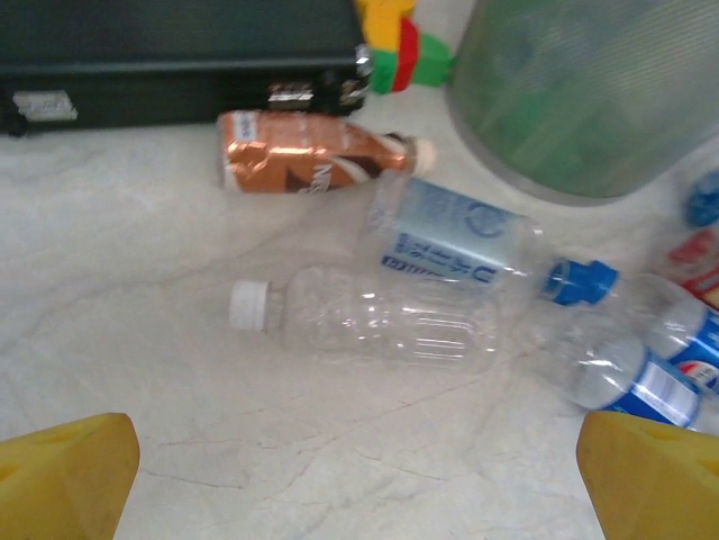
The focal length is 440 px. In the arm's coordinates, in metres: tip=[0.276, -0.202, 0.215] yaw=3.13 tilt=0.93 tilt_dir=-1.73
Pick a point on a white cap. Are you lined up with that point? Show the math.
White cap: at (248, 303)
Going straight down, the gripper lands at: (295, 473)
Gap right in the picture: about -0.034 m
Gap up in the picture: about 0.090 m
Picture right, in the arm's axes = (cos(yaw), sin(yaw)) = (cos(3.13), sin(3.13)) = (-1.000, 0.012)
Picture up, in the arm's axes = (-sin(yaw), cos(yaw)) = (-0.012, -1.000)
Move = gap right * picture right + gap up * picture up = -0.034 * (-1.000, 0.012) + 0.090 * (-0.012, -1.000) = (0.033, -0.090) m
New position = tip + move = (0.276, -0.202) + (0.033, -0.090) = (0.309, -0.292) m
Length of the move = sqrt(0.033^2 + (-0.090)^2) = 0.096 m
Lined up (within 0.02 m)? 0.096 >= 0.02, so no
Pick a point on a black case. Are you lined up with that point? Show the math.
Black case: at (83, 62)
Going straight down, the gripper lands at: (295, 473)
Gap right in the picture: about -0.154 m
Gap up in the picture: about 0.242 m
Picture right, in the arm's axes = (cos(yaw), sin(yaw)) = (cos(3.13), sin(3.13)) = (-1.000, 0.012)
Picture up, in the arm's axes = (-sin(yaw), cos(yaw)) = (-0.012, -1.000)
Move = gap right * picture right + gap up * picture up = -0.154 * (-1.000, 0.012) + 0.242 * (-0.012, -1.000) = (0.151, -0.244) m
New position = tip + move = (0.276, -0.202) + (0.151, -0.244) = (0.427, -0.446) m
Length of the move = sqrt(0.151^2 + (-0.244)^2) = 0.287 m
Lined up (within 0.02 m)? 0.287 >= 0.02, so no
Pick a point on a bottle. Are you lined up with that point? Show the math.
Bottle: at (383, 315)
Going straight down, the gripper lands at: (295, 473)
Gap right in the picture: about 0.043 m
Gap up in the picture: about 0.082 m
Picture right, in the arm's axes = (cos(yaw), sin(yaw)) = (cos(3.13), sin(3.13)) = (-1.000, 0.012)
Picture up, in the arm's axes = (-sin(yaw), cos(yaw)) = (-0.012, -1.000)
Move = gap right * picture right + gap up * picture up = 0.043 * (-1.000, 0.012) + 0.082 * (-0.012, -1.000) = (-0.044, -0.081) m
New position = tip + move = (0.276, -0.202) + (-0.044, -0.081) = (0.232, -0.283) m
Length of the move = sqrt((-0.044)^2 + (-0.081)^2) = 0.092 m
Lined up (within 0.02 m)? 0.092 >= 0.02, so no
